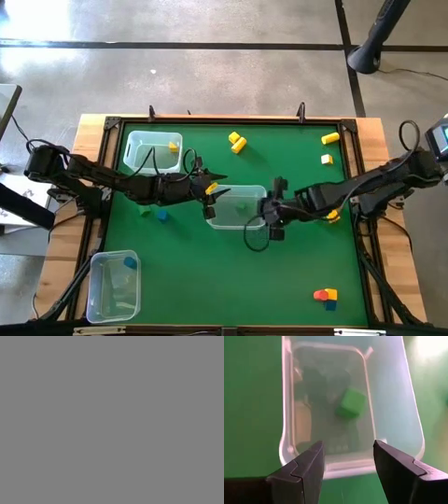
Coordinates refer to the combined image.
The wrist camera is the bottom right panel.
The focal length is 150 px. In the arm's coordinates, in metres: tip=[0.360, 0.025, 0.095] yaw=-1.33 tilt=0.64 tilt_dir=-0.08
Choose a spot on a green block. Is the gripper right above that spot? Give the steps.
Green block: pixel (351, 402)
Spot straight below the gripper: (328, 452)
Offset right in the picture ~ 0.022 m
Offset up in the picture ~ 0.060 m
Picture right, in the arm's axes = (cos(yaw), sin(yaw)) = (cos(-1.33), sin(-1.33)) = (0.238, -0.971)
Picture up, in the arm's axes = (-sin(yaw), cos(yaw)) = (0.971, 0.238)
Move = offset right * picture right + offset up * picture up = 0.022 * (0.238, -0.971) + 0.060 * (0.971, 0.238) = (0.063, -0.007) m
New position = tip + move = (0.360, 0.025) + (0.063, -0.007) = (0.423, 0.018) m
Length of the move = sqrt(0.063**2 + (-0.007)**2) = 0.063 m
Lined up (within 0.02 m)? 0.063 >= 0.02, so no
